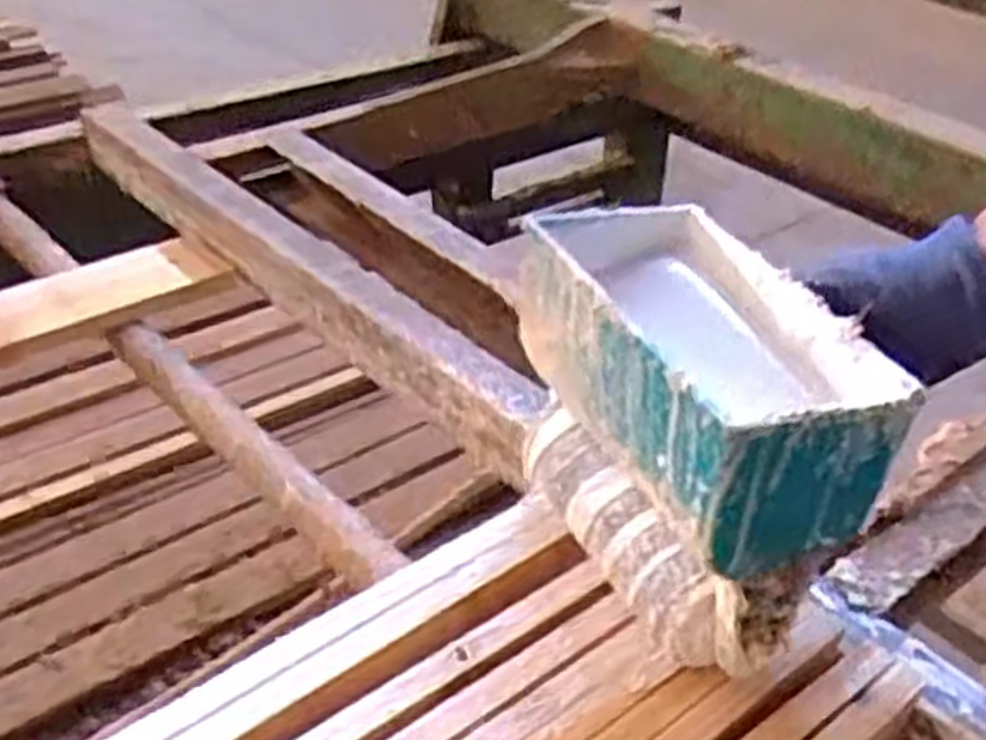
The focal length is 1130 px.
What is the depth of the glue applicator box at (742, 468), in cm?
53.5
